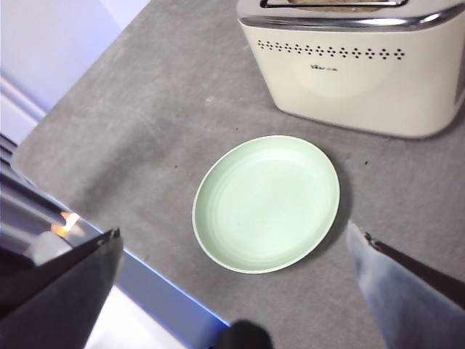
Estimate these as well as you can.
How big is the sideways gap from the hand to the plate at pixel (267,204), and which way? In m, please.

Should be 0.039 meters right.

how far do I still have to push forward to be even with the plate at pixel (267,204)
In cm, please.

27.9 centimeters ahead.

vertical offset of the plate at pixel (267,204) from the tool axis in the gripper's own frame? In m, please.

Move 0.126 meters down.

